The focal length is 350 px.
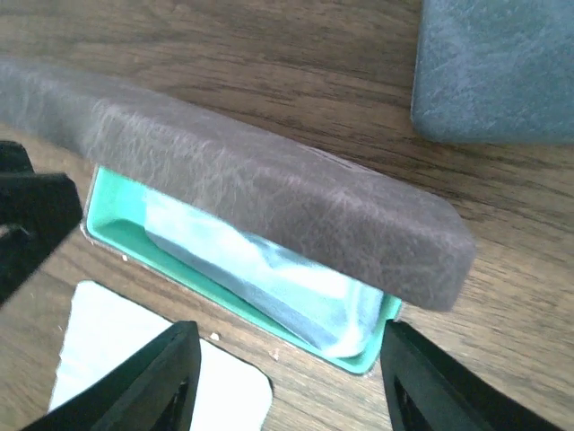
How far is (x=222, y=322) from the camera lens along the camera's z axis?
0.184m

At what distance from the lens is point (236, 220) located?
0.274 ft

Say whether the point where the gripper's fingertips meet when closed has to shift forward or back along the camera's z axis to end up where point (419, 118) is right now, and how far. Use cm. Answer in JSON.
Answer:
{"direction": "forward", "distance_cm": 2.2}

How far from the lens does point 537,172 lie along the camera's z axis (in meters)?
0.135

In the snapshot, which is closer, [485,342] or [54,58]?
[485,342]

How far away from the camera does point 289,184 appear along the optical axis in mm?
78

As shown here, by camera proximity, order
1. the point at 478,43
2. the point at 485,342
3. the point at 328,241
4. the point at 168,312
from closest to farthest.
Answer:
the point at 328,241 < the point at 478,43 < the point at 485,342 < the point at 168,312

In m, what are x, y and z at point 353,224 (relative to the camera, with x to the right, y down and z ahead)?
(0.015, 0.002, 0.075)

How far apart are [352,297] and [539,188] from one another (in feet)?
0.278

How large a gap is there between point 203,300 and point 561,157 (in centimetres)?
17.3

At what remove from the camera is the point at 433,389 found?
0.202ft

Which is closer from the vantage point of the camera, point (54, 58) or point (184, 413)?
point (184, 413)

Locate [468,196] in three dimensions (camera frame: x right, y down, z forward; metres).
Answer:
(0.075, -0.008, 0.143)

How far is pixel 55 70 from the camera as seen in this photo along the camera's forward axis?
11.0 centimetres

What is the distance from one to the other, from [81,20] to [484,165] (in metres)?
0.219

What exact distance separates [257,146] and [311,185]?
24mm

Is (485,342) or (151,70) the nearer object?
(485,342)

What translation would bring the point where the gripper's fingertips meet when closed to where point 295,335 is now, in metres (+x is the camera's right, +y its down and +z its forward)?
(0.003, 0.019, 0.060)

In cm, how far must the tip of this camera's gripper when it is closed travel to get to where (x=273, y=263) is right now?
6.0

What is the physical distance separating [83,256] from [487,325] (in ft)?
0.710

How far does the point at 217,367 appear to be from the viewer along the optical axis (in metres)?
0.187

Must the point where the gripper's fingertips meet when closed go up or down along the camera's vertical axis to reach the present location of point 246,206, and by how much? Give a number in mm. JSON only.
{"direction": "up", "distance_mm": 36}

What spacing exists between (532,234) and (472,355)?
0.185 ft

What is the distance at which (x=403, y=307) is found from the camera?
0.510ft

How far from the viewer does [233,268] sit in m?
0.172

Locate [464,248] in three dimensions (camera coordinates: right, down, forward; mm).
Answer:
(37, 7, 71)

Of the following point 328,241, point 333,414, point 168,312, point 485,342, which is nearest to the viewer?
point 328,241
